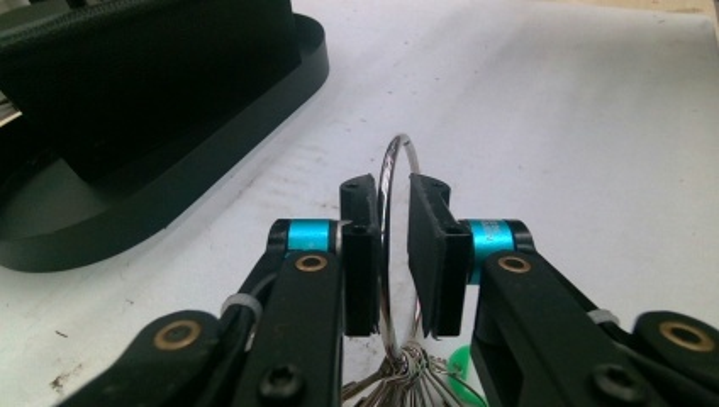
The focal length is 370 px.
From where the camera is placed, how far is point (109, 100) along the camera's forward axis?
232mm

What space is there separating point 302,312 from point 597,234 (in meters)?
0.183

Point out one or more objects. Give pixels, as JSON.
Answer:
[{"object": "metal key ring", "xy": [397, 165]}]

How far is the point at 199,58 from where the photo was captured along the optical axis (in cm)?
25.6

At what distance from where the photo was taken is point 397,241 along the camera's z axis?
0.199m

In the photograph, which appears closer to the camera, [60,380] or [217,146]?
[60,380]

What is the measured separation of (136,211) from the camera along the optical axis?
20.0 cm

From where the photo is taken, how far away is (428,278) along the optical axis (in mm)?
89

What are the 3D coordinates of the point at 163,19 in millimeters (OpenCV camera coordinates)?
(-122, -115, 227)

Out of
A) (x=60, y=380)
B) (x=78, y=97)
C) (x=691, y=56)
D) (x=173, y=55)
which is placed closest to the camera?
(x=60, y=380)

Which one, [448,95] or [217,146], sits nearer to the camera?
[217,146]

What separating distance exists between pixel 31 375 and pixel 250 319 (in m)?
0.172

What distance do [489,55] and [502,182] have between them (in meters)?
0.160

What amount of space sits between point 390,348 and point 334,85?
0.229 meters

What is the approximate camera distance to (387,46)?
1.148ft

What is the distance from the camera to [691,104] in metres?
0.252

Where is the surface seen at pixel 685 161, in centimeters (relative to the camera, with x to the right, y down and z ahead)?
(19.3, -2.5, 21.6)

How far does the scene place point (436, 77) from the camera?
0.305 meters
